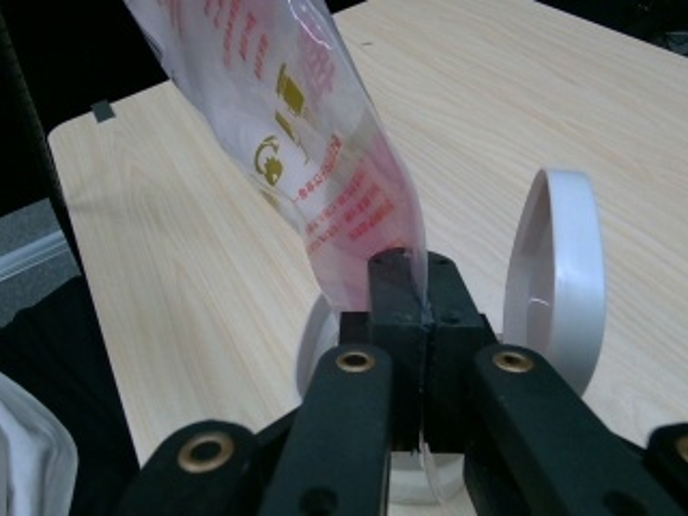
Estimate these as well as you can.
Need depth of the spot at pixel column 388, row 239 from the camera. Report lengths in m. 0.107 m
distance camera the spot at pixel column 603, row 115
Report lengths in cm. 41.8 cm
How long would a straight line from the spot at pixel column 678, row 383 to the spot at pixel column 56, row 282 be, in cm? 133.1 cm
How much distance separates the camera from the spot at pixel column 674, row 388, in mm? 257 mm
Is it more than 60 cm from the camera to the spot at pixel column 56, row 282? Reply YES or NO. YES
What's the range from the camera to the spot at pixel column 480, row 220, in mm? 361 mm
